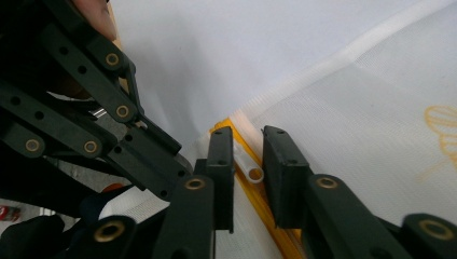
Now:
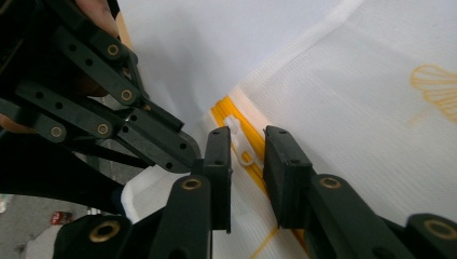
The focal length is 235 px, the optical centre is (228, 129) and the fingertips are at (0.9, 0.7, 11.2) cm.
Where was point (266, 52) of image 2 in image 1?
[271, 77]
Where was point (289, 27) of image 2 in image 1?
[296, 55]
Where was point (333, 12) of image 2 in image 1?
[342, 52]
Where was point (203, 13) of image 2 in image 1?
[204, 24]
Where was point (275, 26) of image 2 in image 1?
[282, 52]
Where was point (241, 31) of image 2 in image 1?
[246, 51]
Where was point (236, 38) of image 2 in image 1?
[240, 57]
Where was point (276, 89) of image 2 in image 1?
[281, 116]
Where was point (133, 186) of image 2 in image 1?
[113, 205]
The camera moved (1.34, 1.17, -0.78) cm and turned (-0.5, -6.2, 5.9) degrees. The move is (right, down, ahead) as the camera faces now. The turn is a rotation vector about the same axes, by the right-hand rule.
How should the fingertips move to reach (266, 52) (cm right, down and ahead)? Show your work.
Match in image 1: (271, 77)
Lens distortion: small
With the camera's turn undone = (271, 77) rotated by (0.5, 6.2, -5.9) degrees = (292, 68)
Parallax in x = 292 - 266 = 26 px
Pixels from centre = 292 - 228 = 64 px
Depth = (focal length · move right - pixels from centre · move ahead) / parallax = (235 · 1.34 - 64 · (-0.78)) / 26 = (314.9 - (-49.92)) / 26 = 364.82 / 26 = 14.0 cm
Right of the camera = (x - centre x) · depth / focal length = (266 - 228) · 14.0 / 235 = 2.3 cm
Down from the camera = (y - centre y) · depth / focal length = (52 - 129) · 14.0 / 235 = -4.6 cm
From the fingertips = (right, down, depth) - fingertips = (2.3, -4.6, 14.0) - (0.9, 0.7, 11.2) = (1.4, -5.3, 2.8) cm
Is that point where the fingertips would close? no
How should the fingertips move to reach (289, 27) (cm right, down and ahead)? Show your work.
Match in image 1: (296, 55)
Lens distortion: small
With the camera's turn undone = (296, 55) rotated by (0.5, 6.2, -5.9) degrees = (316, 42)
Parallax in x = 316 - 289 = 27 px
Pixels from centre = 316 - 228 = 88 px
Depth = (focal length · move right - pixels from centre · move ahead) / parallax = (235 · 1.34 - 88 · (-0.78)) / 27 = (314.9 - (-68.64)) / 27 = 383.54 / 27 = 14.2 cm
Right of the camera = (x - centre x) · depth / focal length = (289 - 228) · 14.2 / 235 = 3.7 cm
Down from the camera = (y - centre y) · depth / focal length = (27 - 129) · 14.2 / 235 = -6.2 cm
From the fingertips = (right, down, depth) - fingertips = (3.7, -6.2, 14.2) - (0.9, 0.7, 11.2) = (2.8, -6.9, 3.0) cm
Is that point where the fingertips would close? no
